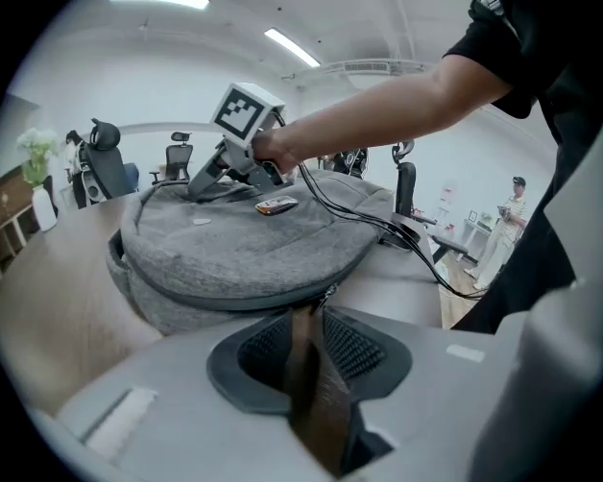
From the lens, point [200, 156] is about 2372mm away.
The estimated depth of point [260, 170] from the camera is 208mm.
Of point [427, 210] and point [266, 113], the one farther from the camera is point [427, 210].
